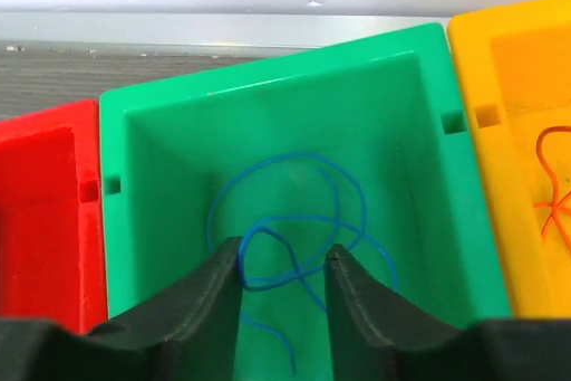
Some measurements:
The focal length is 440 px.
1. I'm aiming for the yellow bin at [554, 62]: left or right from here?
Right.
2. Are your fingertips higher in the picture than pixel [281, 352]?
Yes.
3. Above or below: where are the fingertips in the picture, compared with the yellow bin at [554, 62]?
Below.
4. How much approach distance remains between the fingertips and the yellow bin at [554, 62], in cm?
5.8 centimeters.
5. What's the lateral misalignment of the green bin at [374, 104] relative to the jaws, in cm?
Right by 3.5 centimeters.
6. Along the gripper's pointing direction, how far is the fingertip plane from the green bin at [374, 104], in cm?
5.7 centimeters.
